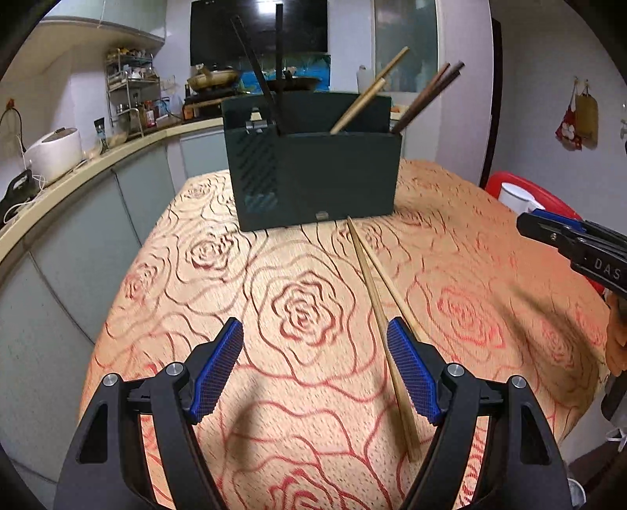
Of the spot at pixel (242,230) and the spot at pixel (346,363), the one sitting further away is the spot at pixel (242,230).
Looking through the camera, the spot at pixel (372,204) is about 0.31 meters away.
Between the spot at pixel (339,425) and the spot at pixel (324,56), the greater distance from the camera belongs to the spot at pixel (324,56).
Measured from the camera, the closer of the spot at pixel (176,115) and the spot at pixel (303,177) is the spot at pixel (303,177).
In the real scene, the spot at pixel (372,204) and the spot at pixel (176,115) are separated by 1.39 meters, point to point.
